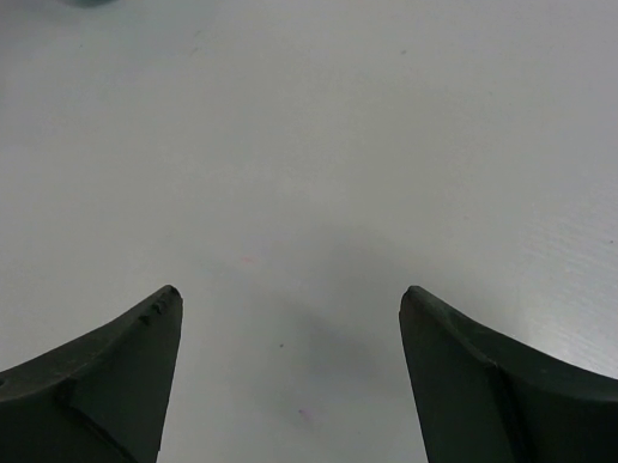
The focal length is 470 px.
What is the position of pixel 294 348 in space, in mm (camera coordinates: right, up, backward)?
(-10, -76, -308)

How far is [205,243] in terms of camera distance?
34.8 centimetres

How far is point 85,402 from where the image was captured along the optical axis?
80 mm

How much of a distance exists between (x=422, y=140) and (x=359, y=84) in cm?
6.4

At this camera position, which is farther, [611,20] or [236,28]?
[236,28]

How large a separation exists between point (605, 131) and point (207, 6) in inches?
12.50

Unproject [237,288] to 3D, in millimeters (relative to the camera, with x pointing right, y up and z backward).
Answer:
(-50, -40, -331)

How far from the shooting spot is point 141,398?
10.9 cm

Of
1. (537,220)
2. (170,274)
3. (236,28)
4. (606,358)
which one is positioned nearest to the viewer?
(606,358)

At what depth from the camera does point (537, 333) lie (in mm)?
264

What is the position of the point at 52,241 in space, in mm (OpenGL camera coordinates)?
(-223, -8, -400)

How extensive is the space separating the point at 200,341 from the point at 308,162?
0.486ft

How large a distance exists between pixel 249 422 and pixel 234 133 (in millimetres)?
208

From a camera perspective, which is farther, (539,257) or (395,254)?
(395,254)

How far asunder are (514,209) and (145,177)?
27.5 centimetres

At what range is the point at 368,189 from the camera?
0.315 metres

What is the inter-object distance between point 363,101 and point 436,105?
0.050 meters

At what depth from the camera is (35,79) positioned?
1.491ft

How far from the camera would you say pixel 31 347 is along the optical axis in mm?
382

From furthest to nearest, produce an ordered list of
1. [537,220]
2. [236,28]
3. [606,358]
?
[236,28] → [537,220] → [606,358]

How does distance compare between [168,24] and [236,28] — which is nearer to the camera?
[236,28]

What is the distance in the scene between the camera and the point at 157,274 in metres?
0.356

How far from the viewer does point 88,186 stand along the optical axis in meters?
0.399
